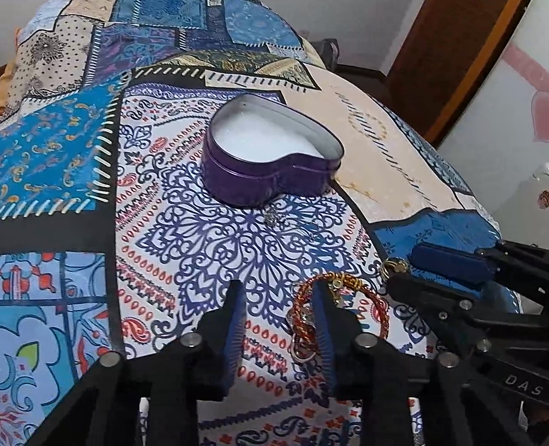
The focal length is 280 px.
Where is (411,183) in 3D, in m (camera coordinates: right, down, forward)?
(0.143, -0.040, 0.259)

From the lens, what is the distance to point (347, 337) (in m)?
0.082

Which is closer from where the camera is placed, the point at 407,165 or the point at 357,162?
the point at 357,162

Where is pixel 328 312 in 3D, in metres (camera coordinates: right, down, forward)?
(0.020, 0.034, 0.098)

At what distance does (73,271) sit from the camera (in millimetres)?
123

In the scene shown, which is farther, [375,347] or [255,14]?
[255,14]

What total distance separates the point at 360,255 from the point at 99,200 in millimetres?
177

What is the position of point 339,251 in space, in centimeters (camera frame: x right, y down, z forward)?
(4.1, 1.8, 17.1)

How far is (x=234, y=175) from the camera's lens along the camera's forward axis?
6.25 inches

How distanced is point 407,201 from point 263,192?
0.136 meters

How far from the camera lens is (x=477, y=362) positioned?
0.080 meters

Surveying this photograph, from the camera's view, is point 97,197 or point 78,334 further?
point 97,197

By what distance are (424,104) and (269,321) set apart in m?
2.011

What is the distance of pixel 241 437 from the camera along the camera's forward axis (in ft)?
0.308

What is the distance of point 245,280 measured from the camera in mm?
148

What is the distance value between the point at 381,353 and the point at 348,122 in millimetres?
289

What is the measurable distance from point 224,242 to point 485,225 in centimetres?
29.2

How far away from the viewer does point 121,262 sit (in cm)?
14.3

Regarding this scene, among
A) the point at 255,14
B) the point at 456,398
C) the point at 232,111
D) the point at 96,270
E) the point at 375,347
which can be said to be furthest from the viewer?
the point at 255,14

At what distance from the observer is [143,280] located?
0.463 feet

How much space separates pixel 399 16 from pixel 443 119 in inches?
47.99

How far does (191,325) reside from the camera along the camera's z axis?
0.427 ft

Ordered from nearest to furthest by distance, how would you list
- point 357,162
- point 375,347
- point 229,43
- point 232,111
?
1. point 375,347
2. point 232,111
3. point 357,162
4. point 229,43
